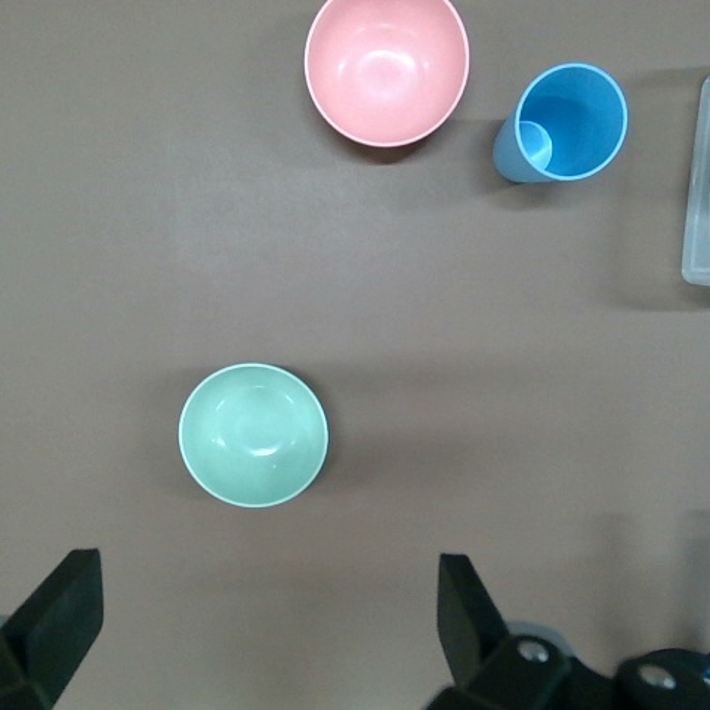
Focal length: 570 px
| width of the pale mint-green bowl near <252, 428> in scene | 5.3 inches |
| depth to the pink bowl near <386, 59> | 19.7 inches |
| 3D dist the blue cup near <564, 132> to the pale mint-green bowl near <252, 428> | 15.3 inches |
